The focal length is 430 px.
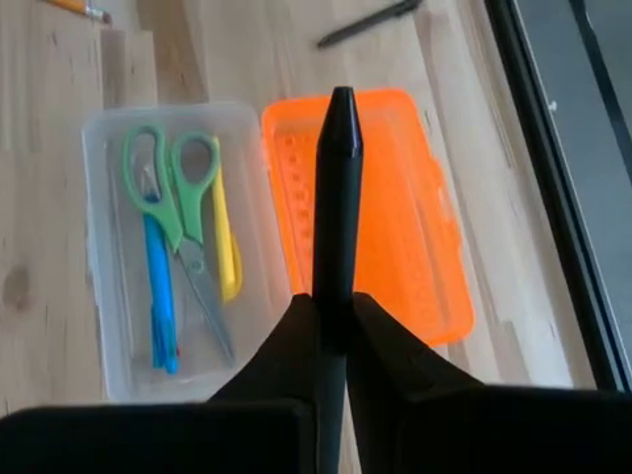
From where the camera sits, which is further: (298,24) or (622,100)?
(622,100)

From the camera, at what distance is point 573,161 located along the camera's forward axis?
1642mm

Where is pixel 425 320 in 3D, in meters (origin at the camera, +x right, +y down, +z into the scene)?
(0.089, 0.068, 0.354)

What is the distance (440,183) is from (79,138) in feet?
0.971

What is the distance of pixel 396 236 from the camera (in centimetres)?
37.2

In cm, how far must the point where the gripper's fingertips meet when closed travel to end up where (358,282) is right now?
25.0

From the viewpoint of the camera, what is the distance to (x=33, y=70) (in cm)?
33.2

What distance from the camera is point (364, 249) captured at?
1.197 ft

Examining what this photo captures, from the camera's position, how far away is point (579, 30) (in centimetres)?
184.4

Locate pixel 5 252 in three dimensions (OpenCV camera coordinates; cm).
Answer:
(-22.7, 1.1, 29.5)

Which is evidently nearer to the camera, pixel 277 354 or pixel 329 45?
pixel 277 354

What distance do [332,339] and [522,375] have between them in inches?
13.95

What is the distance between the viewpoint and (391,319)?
0.086 m

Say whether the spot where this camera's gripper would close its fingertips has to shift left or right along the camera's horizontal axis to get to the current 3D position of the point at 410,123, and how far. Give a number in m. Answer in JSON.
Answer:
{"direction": "right", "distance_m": 0.077}

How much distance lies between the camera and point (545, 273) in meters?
0.419

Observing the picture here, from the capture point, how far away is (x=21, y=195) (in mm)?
307

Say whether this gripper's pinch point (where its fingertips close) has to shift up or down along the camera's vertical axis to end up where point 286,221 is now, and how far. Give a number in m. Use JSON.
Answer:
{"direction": "up", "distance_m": 0.031}

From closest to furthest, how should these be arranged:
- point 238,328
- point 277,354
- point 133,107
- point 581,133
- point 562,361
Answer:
point 277,354 < point 238,328 < point 133,107 < point 562,361 < point 581,133

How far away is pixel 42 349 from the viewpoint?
0.286 metres

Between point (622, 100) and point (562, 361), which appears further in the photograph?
point (622, 100)

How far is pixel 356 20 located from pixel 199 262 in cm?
29.6

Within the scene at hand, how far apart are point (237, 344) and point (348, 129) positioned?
0.868ft

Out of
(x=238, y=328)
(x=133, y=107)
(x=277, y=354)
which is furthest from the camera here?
(x=133, y=107)

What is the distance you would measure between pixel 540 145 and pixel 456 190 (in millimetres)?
110

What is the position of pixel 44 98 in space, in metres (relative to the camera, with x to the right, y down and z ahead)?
(-0.221, -0.113, 0.329)

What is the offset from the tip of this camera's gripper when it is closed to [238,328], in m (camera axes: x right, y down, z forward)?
(-0.062, 0.051, 0.213)

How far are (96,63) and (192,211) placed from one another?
0.529ft
